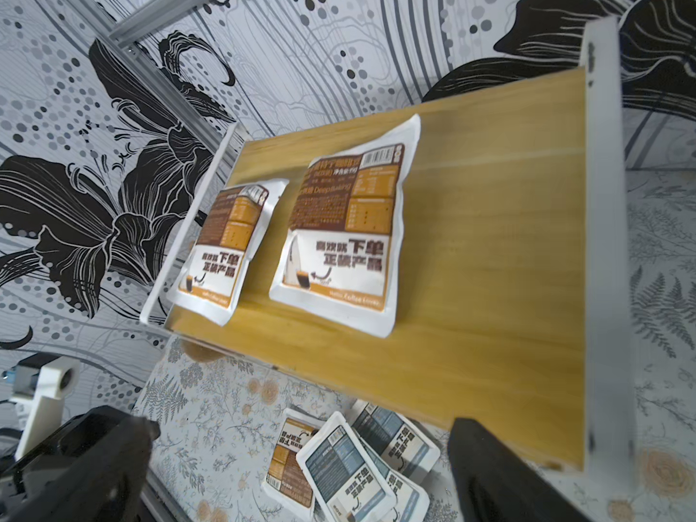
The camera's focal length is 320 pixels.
1. What's the depth to pixel column 394, row 300? Report lengths in cm. Return JSON.
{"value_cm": 18.4}
2. distance camera pixel column 324, row 203
Report lengths in cm. Return JSON.
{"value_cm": 20.7}
3. How far away from the viewer does pixel column 130, row 98 sit? Report lengths in cm. Return JSON.
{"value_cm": 65.7}
